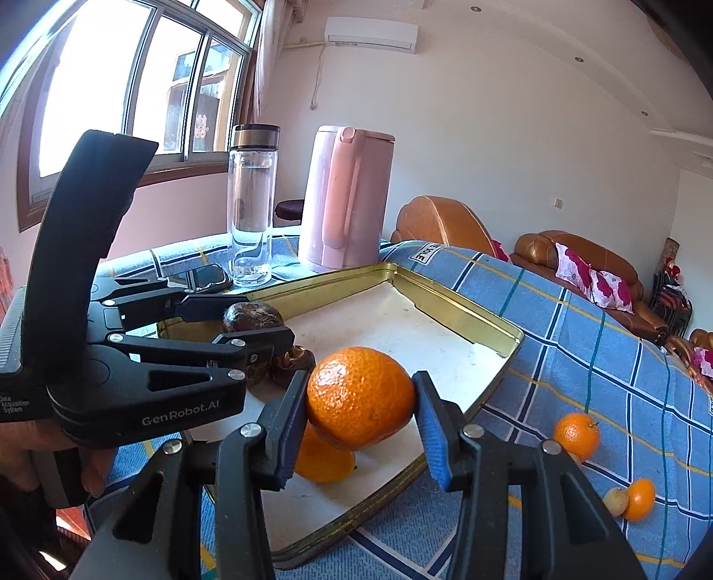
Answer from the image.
Is the point at <402, 233> in front of the large orange at pixel <359, 404>, as seen from the camera? Answer yes or no.
=> no
Taking depth into account, what's the distance between the large orange at pixel <359, 404> and the point at <423, 292>? I need it in m. Number only.
=> 0.253
How much farther away does the point at <483, 184> sit than the point at <303, 474>? I need it in m. Number only.
=> 2.004
which of the point at <423, 292> and the point at <476, 395> does the camera see from farther away
=> point at <423, 292>
What is the distance between the camera and the point at <440, 359>? I need it in m. Number only.
=> 0.260
Along the viewing direction, how far away is the point at <253, 391>? I need it in m. Number only.
=> 0.189
